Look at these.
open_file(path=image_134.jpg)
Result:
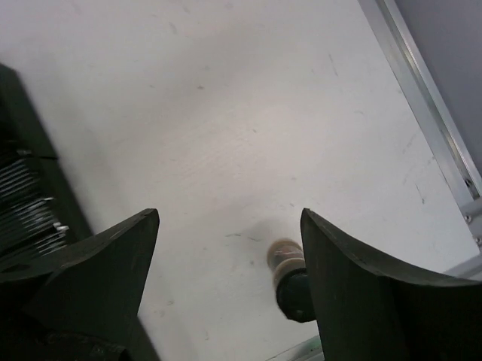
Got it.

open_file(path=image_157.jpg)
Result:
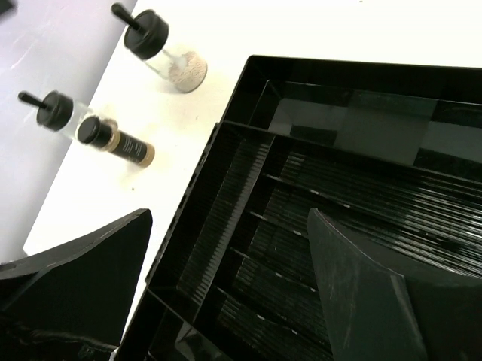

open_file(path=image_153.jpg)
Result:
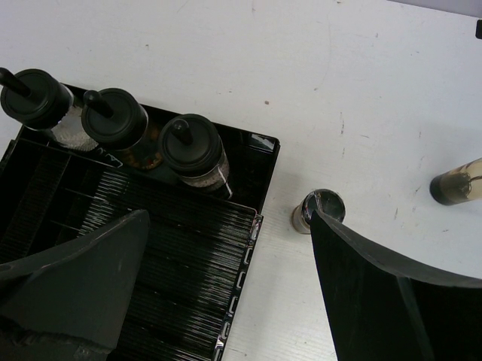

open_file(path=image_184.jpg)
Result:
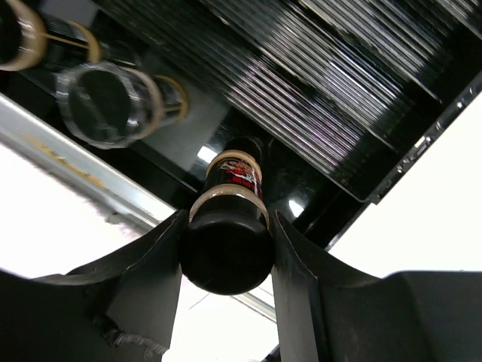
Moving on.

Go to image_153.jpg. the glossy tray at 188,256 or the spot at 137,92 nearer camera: The glossy tray at 188,256.
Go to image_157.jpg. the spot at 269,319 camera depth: 296 millimeters.
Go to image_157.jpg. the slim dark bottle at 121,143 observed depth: 419 millimeters.
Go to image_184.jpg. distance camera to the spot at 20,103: 205 millimeters.
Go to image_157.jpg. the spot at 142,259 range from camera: 141 millimeters.
